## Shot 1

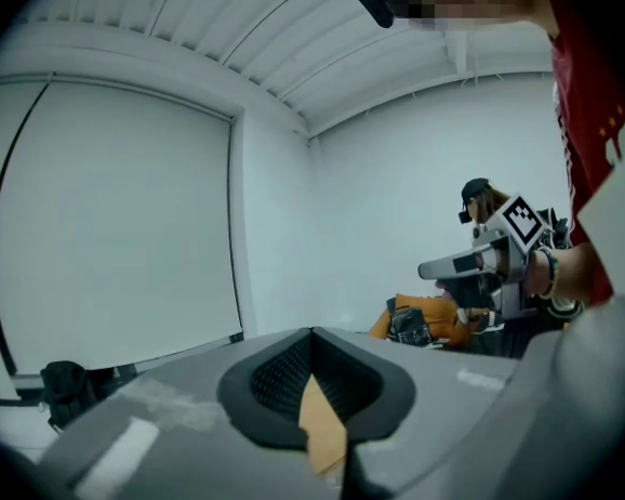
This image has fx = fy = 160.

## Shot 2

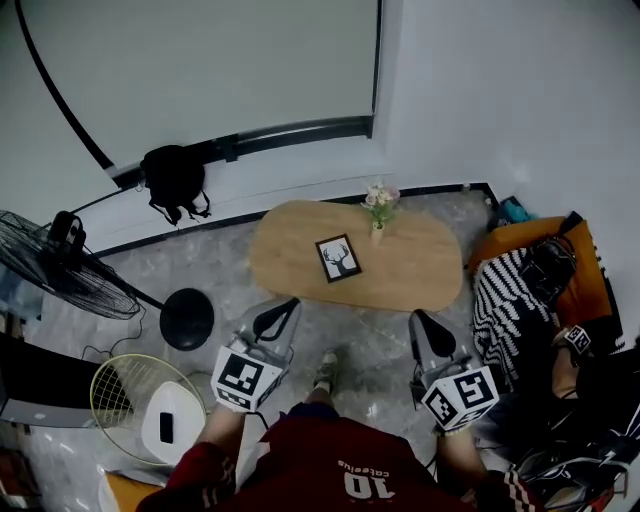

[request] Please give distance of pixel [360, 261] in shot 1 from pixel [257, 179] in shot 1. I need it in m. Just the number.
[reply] 1.24
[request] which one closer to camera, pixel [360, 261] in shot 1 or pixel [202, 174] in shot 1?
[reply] pixel [202, 174] in shot 1
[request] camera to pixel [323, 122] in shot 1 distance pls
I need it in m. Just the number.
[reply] 1.55
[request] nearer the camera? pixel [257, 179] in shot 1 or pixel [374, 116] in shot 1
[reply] pixel [257, 179] in shot 1
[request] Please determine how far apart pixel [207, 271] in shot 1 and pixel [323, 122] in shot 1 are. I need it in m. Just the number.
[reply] 1.88
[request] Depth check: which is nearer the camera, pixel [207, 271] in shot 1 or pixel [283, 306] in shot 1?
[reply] pixel [207, 271] in shot 1
